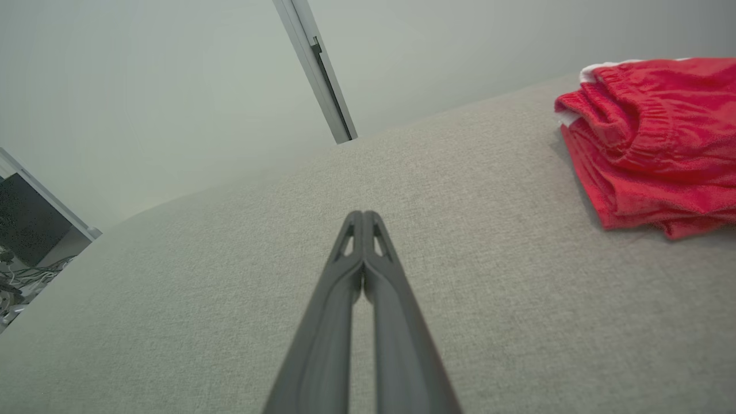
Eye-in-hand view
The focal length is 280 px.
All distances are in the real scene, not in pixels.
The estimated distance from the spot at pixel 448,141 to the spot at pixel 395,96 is 40.2 centimeters.
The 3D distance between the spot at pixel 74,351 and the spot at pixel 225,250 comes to 17.8 centimeters.
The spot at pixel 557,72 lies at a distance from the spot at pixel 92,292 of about 93.3 centimeters.
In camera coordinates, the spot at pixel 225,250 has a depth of 30.9 centimeters.
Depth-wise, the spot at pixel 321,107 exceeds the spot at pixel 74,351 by 44.8 centimeters.
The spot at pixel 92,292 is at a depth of 34.7 centimeters.
